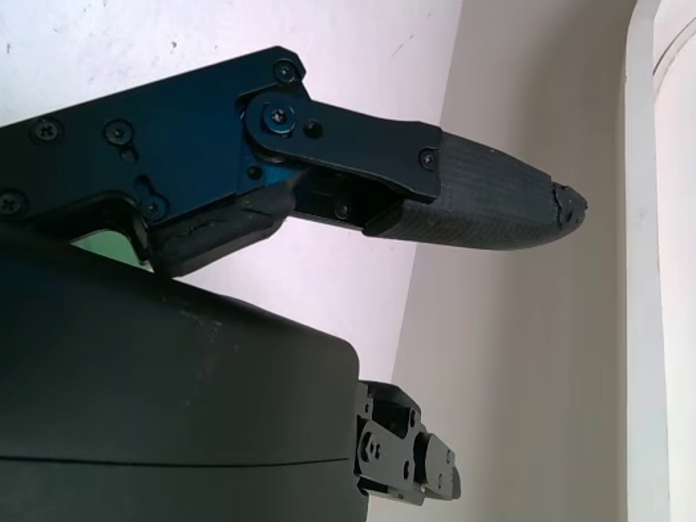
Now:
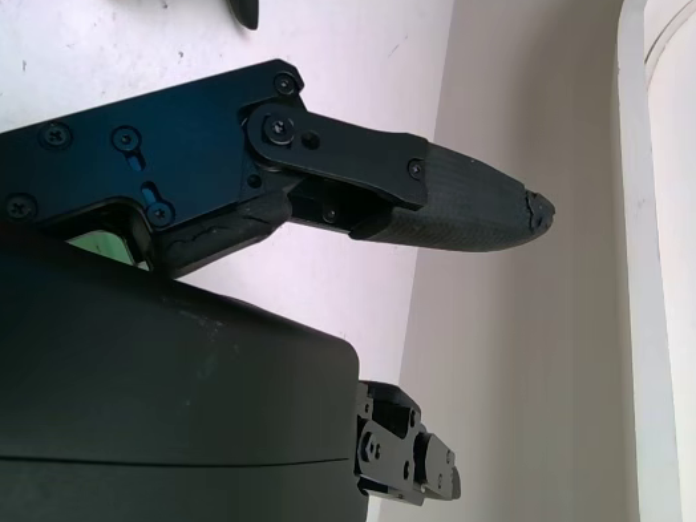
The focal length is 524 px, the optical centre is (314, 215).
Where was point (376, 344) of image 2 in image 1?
[372, 344]
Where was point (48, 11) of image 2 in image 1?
out of view
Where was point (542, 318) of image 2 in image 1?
[538, 325]
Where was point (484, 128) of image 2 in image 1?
[488, 132]
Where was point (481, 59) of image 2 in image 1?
[488, 62]
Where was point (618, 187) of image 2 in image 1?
[620, 197]
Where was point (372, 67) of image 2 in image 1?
[375, 66]
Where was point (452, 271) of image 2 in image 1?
[449, 275]
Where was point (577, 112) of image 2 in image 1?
[582, 119]
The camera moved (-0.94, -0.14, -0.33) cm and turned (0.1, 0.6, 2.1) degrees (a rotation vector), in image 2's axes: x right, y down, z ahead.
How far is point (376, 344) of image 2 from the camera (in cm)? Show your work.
Match in image 1: (372, 344)
Lens distortion: small
With the camera's turn undone = (372, 344) rotated by (-0.1, -0.6, -2.1) degrees = (371, 343)
Shift in x = 371 - 376 = -5 px, too small to triangulate
Depth ≈ 58.6 cm
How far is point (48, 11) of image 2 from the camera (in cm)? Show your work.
Match in image 1: out of view, so can't triangulate
Depth ≈ 21.1 cm
